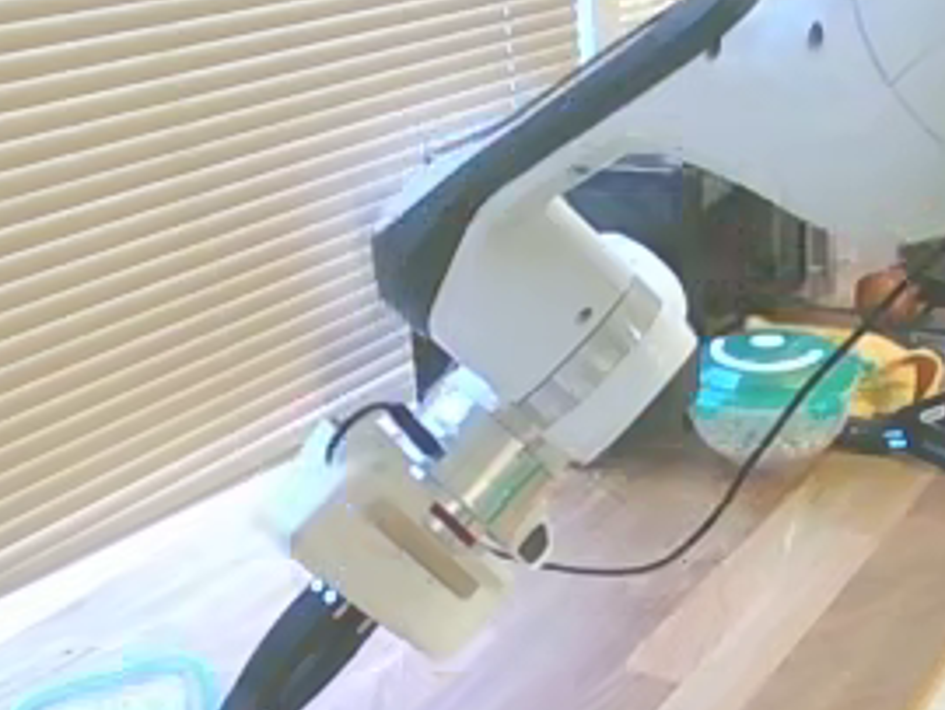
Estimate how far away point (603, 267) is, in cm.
68.7
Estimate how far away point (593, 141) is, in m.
0.590
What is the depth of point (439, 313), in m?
0.671
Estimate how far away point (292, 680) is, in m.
0.765
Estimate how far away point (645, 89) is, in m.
0.563
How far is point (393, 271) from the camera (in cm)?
66.3
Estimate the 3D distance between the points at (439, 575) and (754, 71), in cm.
37.3
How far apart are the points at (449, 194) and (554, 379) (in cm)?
10.1
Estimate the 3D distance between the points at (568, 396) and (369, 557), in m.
0.151
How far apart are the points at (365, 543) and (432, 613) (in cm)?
9.4
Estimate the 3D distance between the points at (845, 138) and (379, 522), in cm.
33.8
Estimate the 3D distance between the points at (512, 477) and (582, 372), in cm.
10.9
